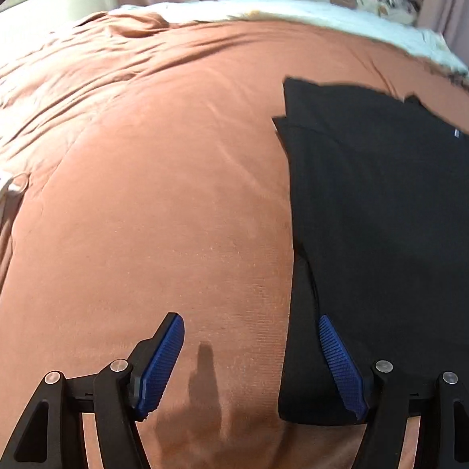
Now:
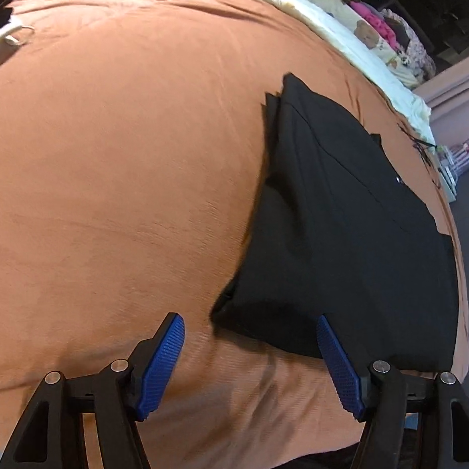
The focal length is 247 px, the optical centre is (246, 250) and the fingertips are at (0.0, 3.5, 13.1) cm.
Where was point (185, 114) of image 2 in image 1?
[195, 192]
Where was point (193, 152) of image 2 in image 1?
[215, 236]
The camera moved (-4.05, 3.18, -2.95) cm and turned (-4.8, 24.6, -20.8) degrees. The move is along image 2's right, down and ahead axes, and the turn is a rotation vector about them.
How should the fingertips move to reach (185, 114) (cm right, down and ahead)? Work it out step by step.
Same point in image 1: (195, 192)
Lens distortion: too large to triangulate
Depth ~ 18.8 cm
Right of the camera ~ -5.4 cm
Down from the camera ~ -12.0 cm
Offset = (right, down, depth) - fingertips = (-5.4, -12.0, 18.8) - (0.0, 3.5, 13.1) = (-5.4, -15.5, 5.7) cm
Would closing now pinch that exact spot? no
